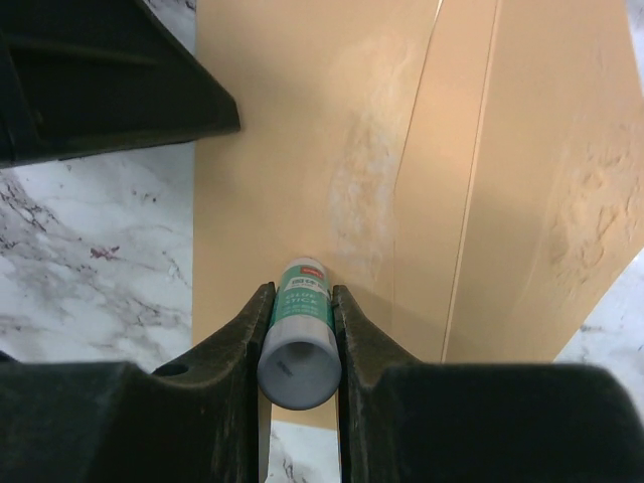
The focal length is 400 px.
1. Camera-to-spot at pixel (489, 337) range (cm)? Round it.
Approximately 16 centimetres.
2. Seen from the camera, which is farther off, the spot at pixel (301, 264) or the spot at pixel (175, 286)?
The spot at pixel (175, 286) is deeper.
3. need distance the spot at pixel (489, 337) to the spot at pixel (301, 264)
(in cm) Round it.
8 centimetres
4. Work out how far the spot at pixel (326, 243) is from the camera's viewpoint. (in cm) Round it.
16 centimetres or so.
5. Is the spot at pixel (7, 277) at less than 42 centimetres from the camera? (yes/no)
yes
